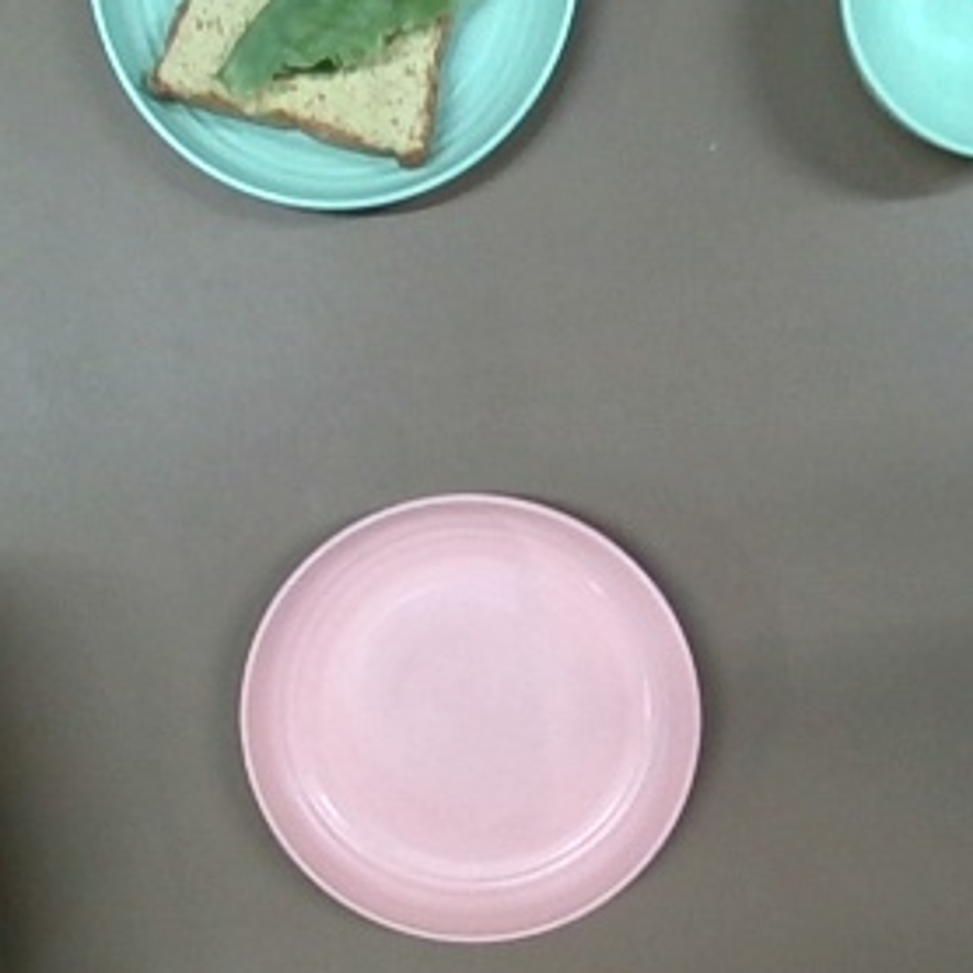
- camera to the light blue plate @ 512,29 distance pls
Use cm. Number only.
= 55.5
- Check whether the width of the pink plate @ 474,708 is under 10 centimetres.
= No
